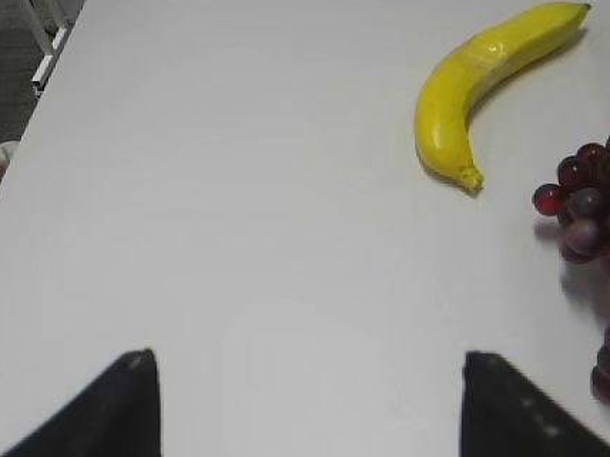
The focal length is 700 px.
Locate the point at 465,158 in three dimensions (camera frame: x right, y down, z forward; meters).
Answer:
(0.099, -0.043, 0.432)

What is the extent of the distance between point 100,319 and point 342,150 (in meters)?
0.189

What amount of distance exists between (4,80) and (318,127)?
1.432 meters

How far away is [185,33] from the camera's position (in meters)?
0.560

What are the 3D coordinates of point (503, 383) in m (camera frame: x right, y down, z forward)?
(0.029, 0.023, 0.103)

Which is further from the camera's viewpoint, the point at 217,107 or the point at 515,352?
the point at 217,107

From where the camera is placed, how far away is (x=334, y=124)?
48.3 centimetres

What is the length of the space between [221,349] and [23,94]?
57.02 inches

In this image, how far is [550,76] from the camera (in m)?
0.494

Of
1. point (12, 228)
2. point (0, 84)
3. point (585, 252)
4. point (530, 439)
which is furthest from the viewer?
point (0, 84)

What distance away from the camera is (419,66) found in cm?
51.3

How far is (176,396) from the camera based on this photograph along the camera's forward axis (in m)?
0.369

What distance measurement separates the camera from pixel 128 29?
570 mm

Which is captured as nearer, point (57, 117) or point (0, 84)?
point (57, 117)

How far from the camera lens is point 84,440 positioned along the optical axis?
0.088m

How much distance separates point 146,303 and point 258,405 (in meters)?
0.092

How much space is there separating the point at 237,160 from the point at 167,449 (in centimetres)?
19.6

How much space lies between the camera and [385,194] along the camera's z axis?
0.441 meters

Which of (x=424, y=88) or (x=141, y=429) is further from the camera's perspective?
(x=424, y=88)

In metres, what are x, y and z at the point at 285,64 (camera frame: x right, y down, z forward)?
(-0.015, -0.124, 0.527)

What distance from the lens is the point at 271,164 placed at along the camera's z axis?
0.464 m

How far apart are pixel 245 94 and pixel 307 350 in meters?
0.214

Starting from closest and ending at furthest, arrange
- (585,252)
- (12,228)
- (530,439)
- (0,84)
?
(530,439) < (585,252) < (12,228) < (0,84)
